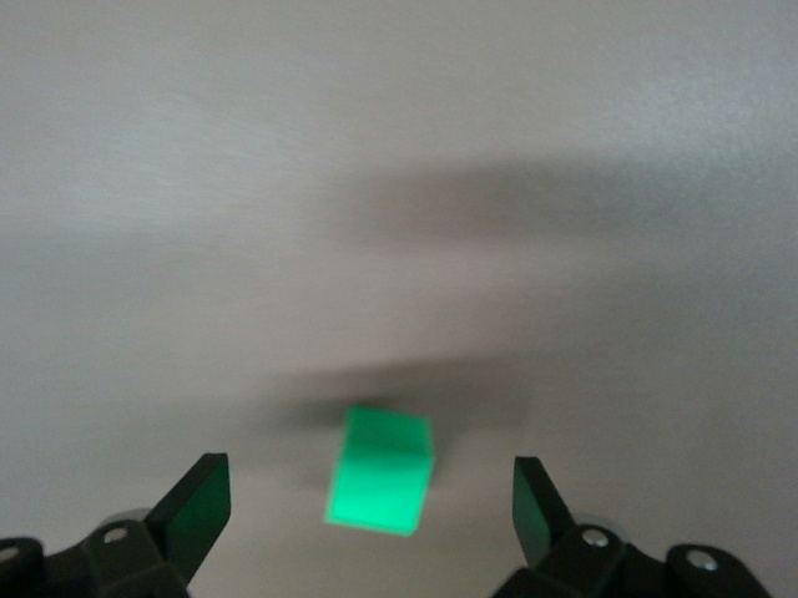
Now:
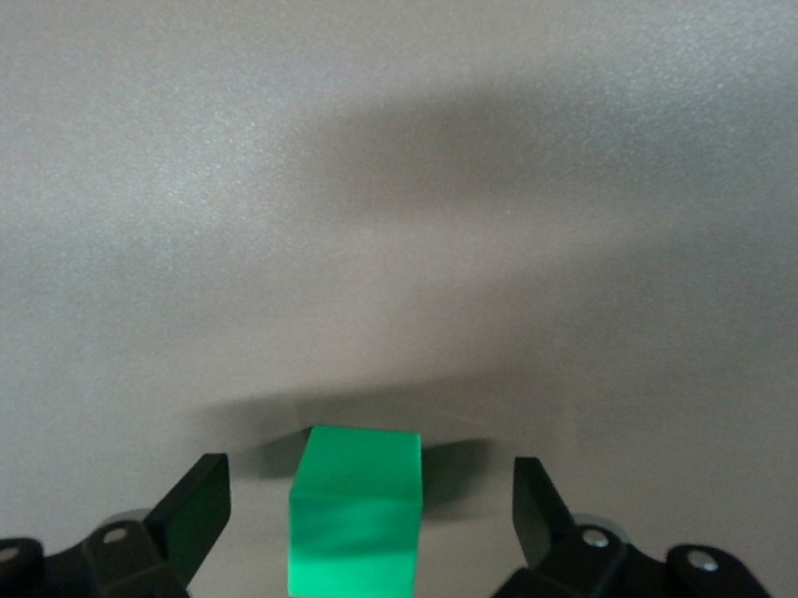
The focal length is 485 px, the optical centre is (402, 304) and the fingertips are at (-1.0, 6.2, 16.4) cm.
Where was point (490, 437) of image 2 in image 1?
[494, 408]
